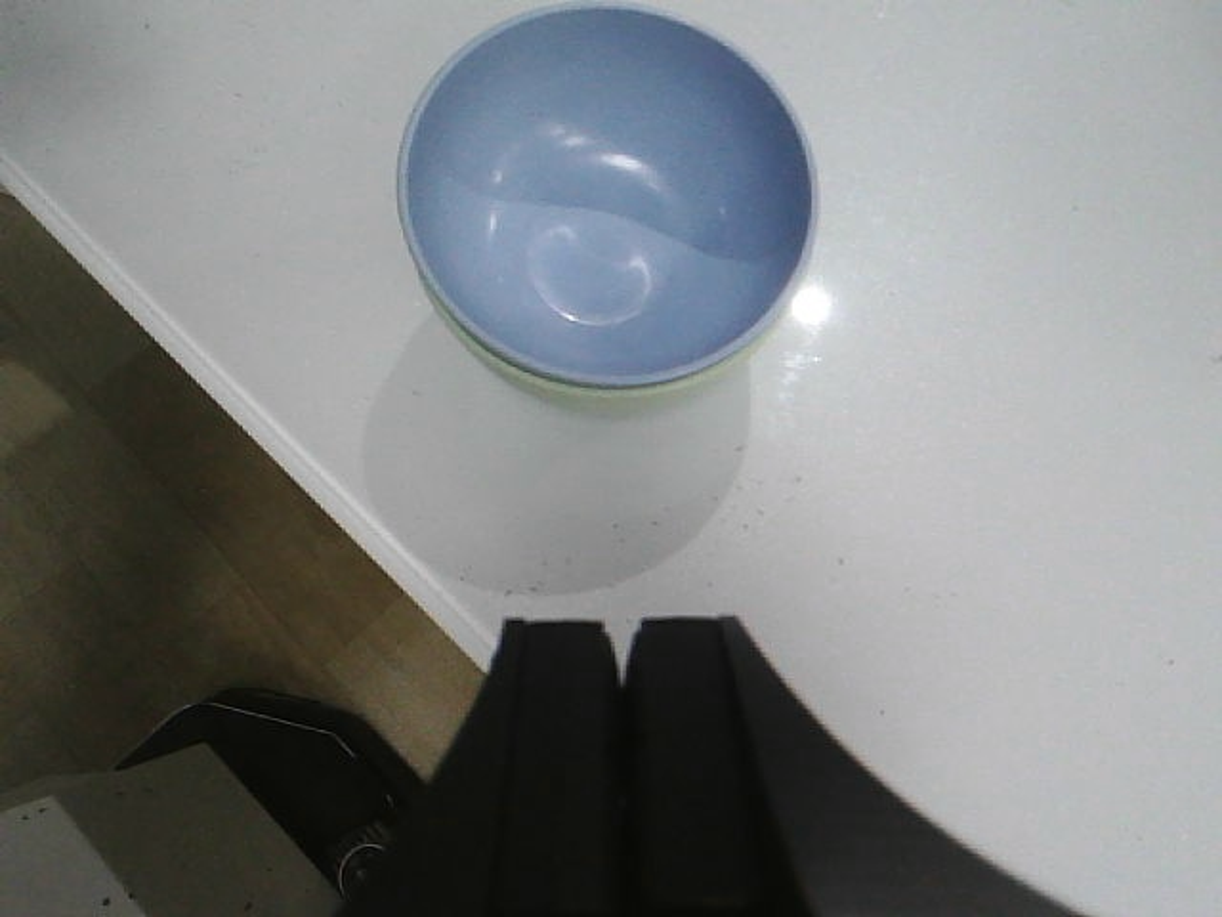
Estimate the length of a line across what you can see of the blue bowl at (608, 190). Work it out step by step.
Actual size: about 13.6 cm
Edges: (400, 196), (812, 196)
Size in pixels = 812 - 400 = 412 px
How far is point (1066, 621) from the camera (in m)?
0.331
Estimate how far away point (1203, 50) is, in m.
0.448
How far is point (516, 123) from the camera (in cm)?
34.2
